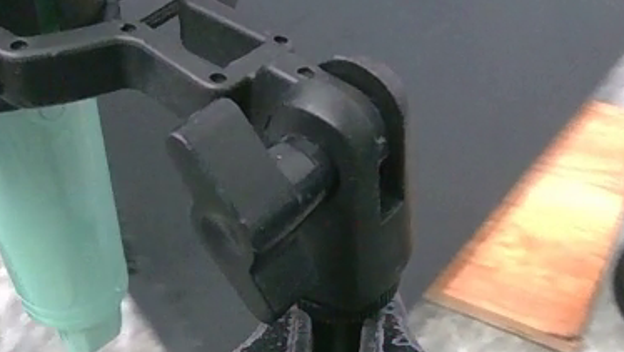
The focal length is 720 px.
Please identify which of the surface at (464, 89) and the surface at (251, 65) is nearest the camera.
[1] the surface at (464, 89)
[2] the surface at (251, 65)

2

In this picture, how far from the camera is the surface at (412, 10)?
[1] 133 millimetres
[2] 224 millimetres
[3] 376 millimetres

3

Farther one, the surface at (311, 47) or the surface at (229, 217)?
[1] the surface at (229, 217)
[2] the surface at (311, 47)

2

In this picture, how far from the camera is the surface at (412, 307)?
[1] 202 millimetres
[2] 104 millimetres
[3] 762 millimetres
[4] 392 millimetres

4

From this vantage point, how far off is the surface at (12, 55)?
[1] 121 millimetres
[2] 43 millimetres
[3] 72 millimetres
[4] 202 millimetres

1

What distance separates the surface at (229, 217) from the surface at (251, 65)?
[1] 31 millimetres
[2] 19 millimetres
[3] 12 millimetres

1

